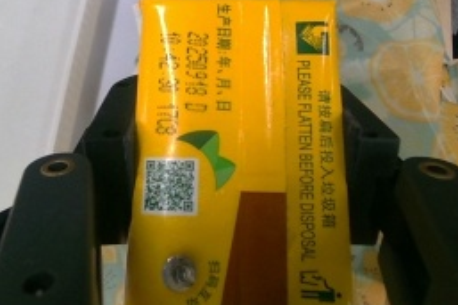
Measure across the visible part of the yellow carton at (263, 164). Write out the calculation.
Physical size ≈ 4.4 cm
Edges: (139, 164), (343, 164)
Apparent size = 343 − 139 = 204 px
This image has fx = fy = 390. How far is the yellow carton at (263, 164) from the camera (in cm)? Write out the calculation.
Depth = focal length × physical size / apparent size = 390 × 4.4 / 204 = 8.4 cm
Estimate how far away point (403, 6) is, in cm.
23.4
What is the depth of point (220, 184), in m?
0.082
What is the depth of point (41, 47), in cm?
30.0
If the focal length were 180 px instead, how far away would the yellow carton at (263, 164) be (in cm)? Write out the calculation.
Depth = focal length × physical size / apparent size = 180 × 4.4 / 204 = 3.9 cm
